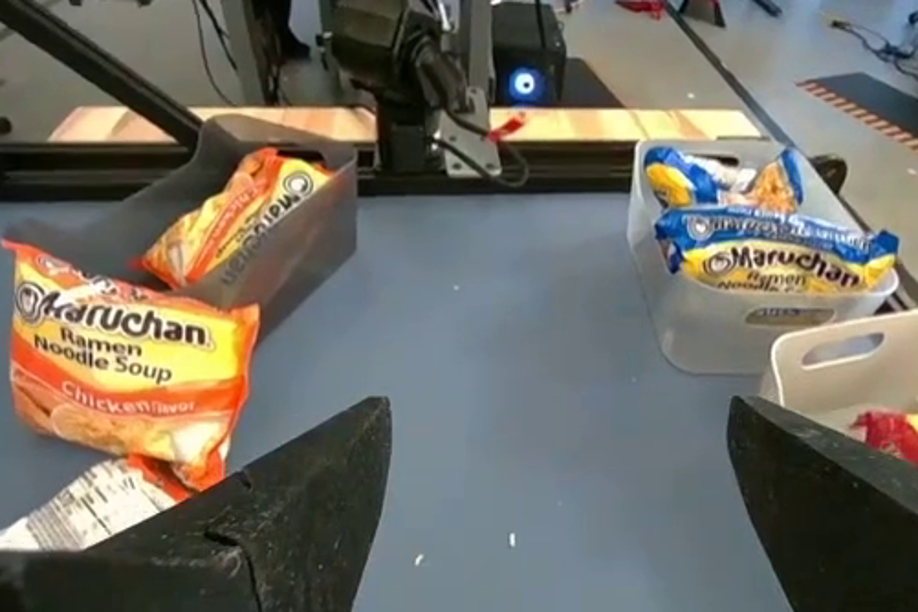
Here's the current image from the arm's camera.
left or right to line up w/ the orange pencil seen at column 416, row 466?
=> no orange pencil in view
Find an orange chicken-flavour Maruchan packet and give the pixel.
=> column 129, row 358
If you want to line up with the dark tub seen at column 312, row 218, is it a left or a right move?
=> left
